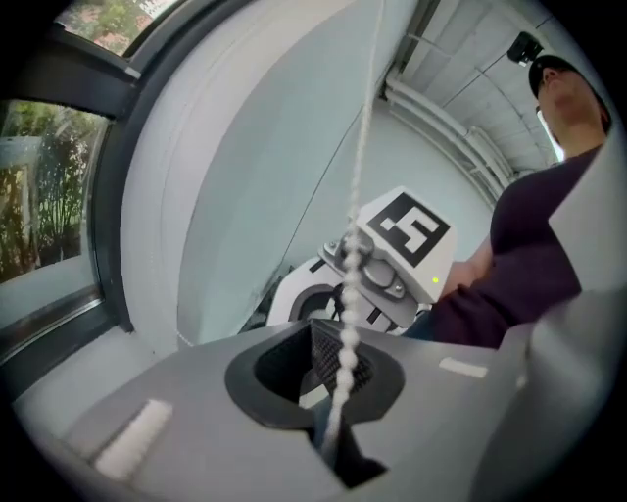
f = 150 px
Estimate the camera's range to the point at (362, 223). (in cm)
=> 11.6 cm
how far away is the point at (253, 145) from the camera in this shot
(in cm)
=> 17.3 cm
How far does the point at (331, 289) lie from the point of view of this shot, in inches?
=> 4.7 in
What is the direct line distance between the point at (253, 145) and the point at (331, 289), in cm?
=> 20.8 cm
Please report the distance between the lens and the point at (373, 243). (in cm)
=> 10.6 cm
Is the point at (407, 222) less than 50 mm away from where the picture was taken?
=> no
